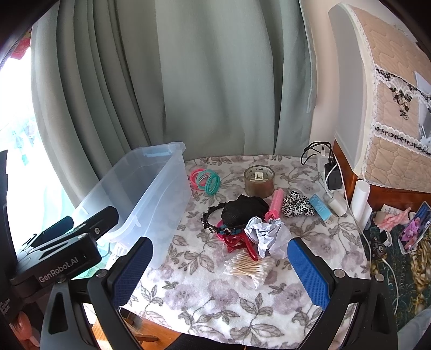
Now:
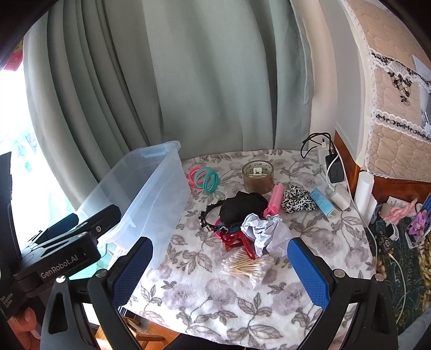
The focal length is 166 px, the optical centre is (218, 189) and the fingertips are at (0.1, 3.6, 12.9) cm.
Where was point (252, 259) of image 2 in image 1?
[254, 261]
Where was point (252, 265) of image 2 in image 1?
[254, 266]
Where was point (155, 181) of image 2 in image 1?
[161, 181]
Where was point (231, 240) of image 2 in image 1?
[233, 241]
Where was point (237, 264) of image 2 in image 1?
[239, 265]
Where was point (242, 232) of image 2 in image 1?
[246, 234]
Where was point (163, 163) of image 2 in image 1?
[168, 164]
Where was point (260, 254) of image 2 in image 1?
[263, 255]
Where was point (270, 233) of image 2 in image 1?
[273, 236]
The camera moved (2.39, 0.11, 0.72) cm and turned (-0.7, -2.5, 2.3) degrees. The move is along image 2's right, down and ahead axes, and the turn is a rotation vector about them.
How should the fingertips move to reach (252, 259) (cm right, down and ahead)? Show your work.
Same point in image 1: (254, 261)
Lens distortion: too large to triangulate
Depth by eye ≈ 27.6 cm
Right of the camera ≈ 6.1 cm
Down from the camera ≈ 12.7 cm
From the fingertips = (right, down, depth) - fingertips = (6.1, 12.7, 27.6) - (0.1, 3.6, 12.9) = (6.0, 9.1, 14.7) cm
Is that point where the fingertips would close? no
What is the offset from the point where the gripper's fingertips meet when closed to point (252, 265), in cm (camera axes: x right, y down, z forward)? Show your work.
Same point in image 1: (254, 266)
Lens distortion: too large to triangulate
Depth by eye ≈ 26.6 cm
Right of the camera ≈ 5.9 cm
Down from the camera ≈ 13.5 cm
From the fingertips = (right, down, depth) - fingertips = (5.9, 13.5, 26.6) - (0.1, 3.6, 12.9) = (5.8, 9.9, 13.7) cm
Is that point where the fingertips would close? no
